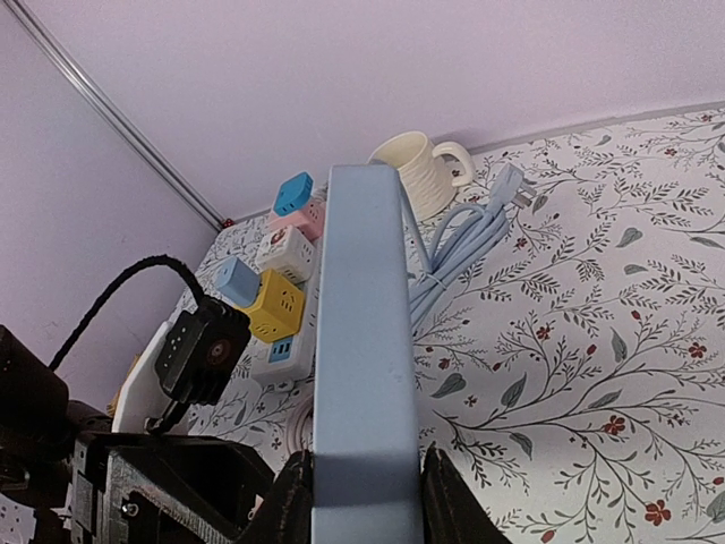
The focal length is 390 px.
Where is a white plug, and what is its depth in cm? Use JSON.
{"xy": [286, 252], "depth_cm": 46.7}
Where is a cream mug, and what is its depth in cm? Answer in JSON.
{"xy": [428, 184], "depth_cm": 46.2}
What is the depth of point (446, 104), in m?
0.524
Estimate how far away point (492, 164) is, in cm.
49.7
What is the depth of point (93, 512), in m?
0.117
